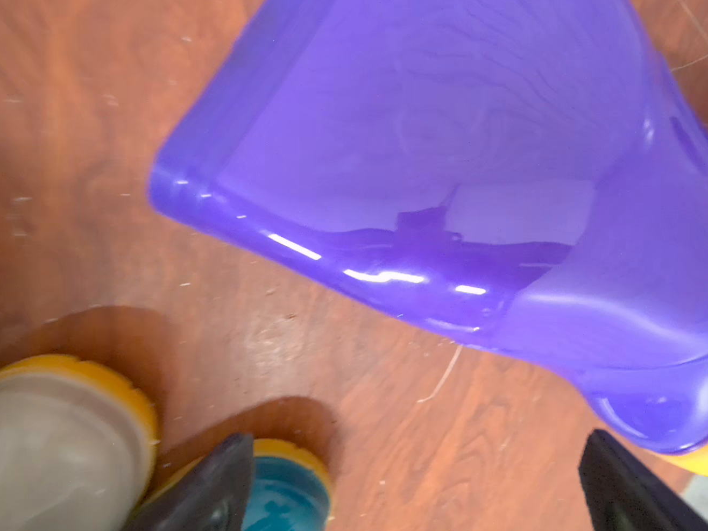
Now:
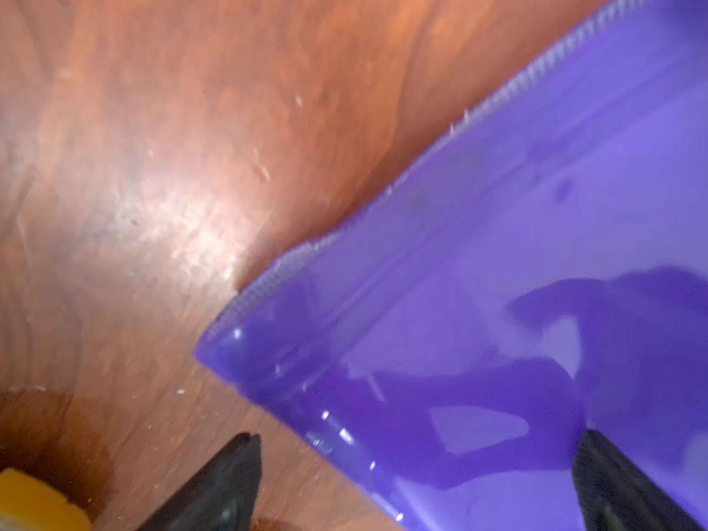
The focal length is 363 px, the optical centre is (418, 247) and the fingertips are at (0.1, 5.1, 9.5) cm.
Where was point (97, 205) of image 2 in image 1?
[93, 151]
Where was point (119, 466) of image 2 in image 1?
[163, 365]
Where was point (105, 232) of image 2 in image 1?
[103, 169]
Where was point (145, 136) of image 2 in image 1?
[106, 93]
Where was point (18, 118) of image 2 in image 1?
[35, 105]
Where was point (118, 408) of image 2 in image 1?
[147, 310]
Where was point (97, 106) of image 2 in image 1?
[75, 83]
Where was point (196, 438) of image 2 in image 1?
[210, 327]
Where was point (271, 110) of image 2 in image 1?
[173, 50]
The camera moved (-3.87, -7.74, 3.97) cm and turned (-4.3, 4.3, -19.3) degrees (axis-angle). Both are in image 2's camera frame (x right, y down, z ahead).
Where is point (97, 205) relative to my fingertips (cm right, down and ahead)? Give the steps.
Same point in image 1: (93, 151)
Lens distortion: small
With the camera's turn undone = (93, 151) rotated by (4.3, -4.3, 19.3) degrees = (90, -6)
Parallax in y = -6 - 205 = -211 px
Pixels from centre = -6 - 247 = -253 px
Depth = (focal length * move down - pixels from centre * move ahead) / parallax = (363 * (-7.74) - (-253) * 3.97) / (-211) = (-2809.62 - (-1004.41)) / (-211) = -1805.21 / (-211) = 8.6 cm
Right of the camera = (x - centre x) * depth / focal length = (97 - 418) * 8.6 / 363 = -7.6 cm
Down from the camera = (y - centre y) * depth / focal length = (205 - 247) * 8.6 / 363 = -1.0 cm
Offset = (right, down, depth) - fingertips = (-7.6, -1.0, 8.6) - (0.1, 5.1, 9.5) = (-7.7, -6.1, -0.9) cm
If I closed now, would that point be between the fingertips? no
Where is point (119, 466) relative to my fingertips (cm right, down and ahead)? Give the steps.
Same point in image 1: (163, 365)
Lens distortion: small
With the camera's turn undone = (163, 365) rotated by (4.3, -4.3, 19.3) degrees = (102, 243)
Parallax in y = 243 - 466 = -223 px
Pixels from centre = 243 - 247 = -4 px
Depth = (focal length * move down - pixels from centre * move ahead) / parallax = (363 * (-7.74) - (-4) * 3.97) / (-223) = (-2809.62 - (-15.88)) / (-223) = -2793.74 / (-223) = 12.5 cm
Right of the camera ~ -10.3 cm
Down from the camera ~ 7.1 cm
Offset = (right, down, depth) - fingertips = (-10.3, 7.1, 12.5) - (0.1, 5.1, 9.5) = (-10.4, 2.0, 3.0) cm
If I closed now, would that point be between the fingertips? no
